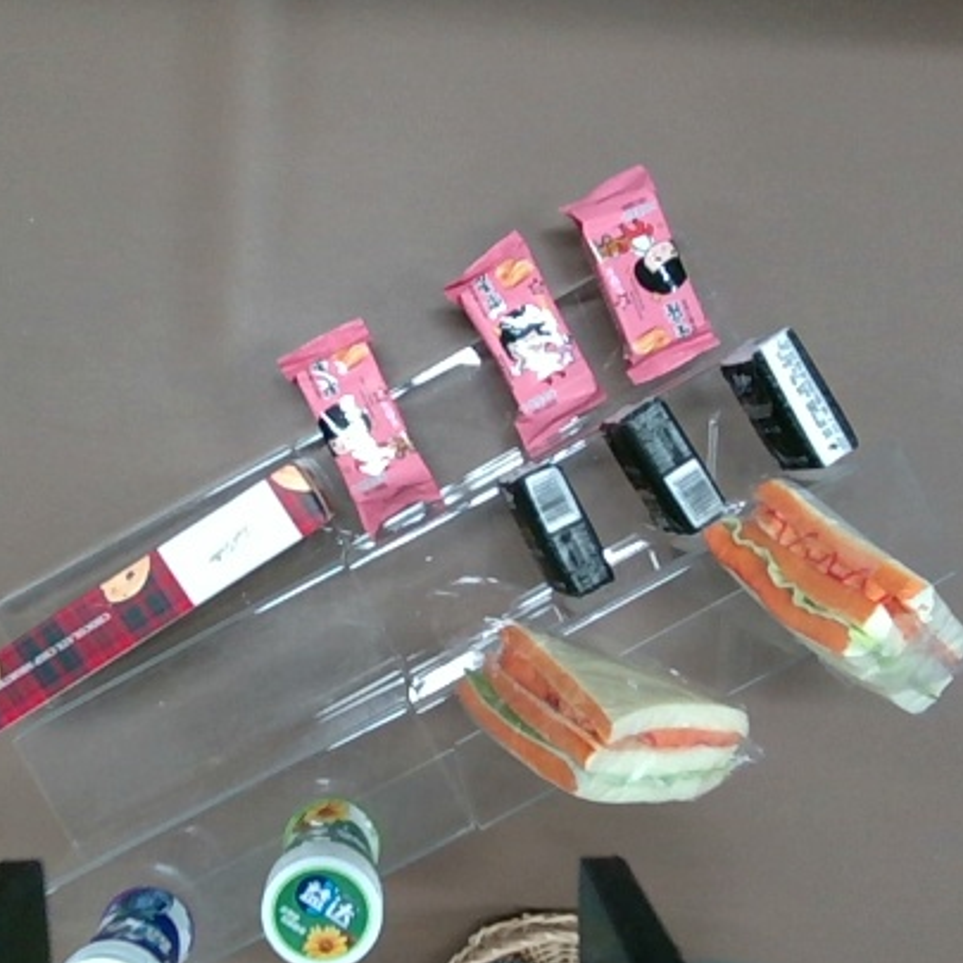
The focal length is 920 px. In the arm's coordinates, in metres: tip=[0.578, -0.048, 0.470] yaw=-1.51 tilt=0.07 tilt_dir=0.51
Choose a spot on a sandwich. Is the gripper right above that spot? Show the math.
Sandwich: pixel (878, 624)
Going straight down, the gripper lands at: (392, 588)
Error right in the image ≈ 0.206 m
Error up in the image ≈ 0.006 m (as if seen from straight overhead; perspective puts the point's pixel below the landing spot)
Image right, in the arm's axes = (cos(yaw), sin(yaw)) = (cos(-1.51), sin(-1.51)) = (0.061, -0.998)
Image up, in the arm's axes = (-sin(yaw), cos(yaw)) = (0.998, 0.061)
Move = error right * image right + error up * image up = 0.206 * (0.061, -0.998) + 0.006 * (0.998, 0.061) = (0.019, -0.205) m
New position = tip + move = (0.578, -0.048) + (0.019, -0.205) = (0.597, -0.253) m
Distance to move = sqrt(0.019^2 + (-0.205)^2) = 0.206 m
Lined up (within 0.02 m)? 0.206 >= 0.02, so no
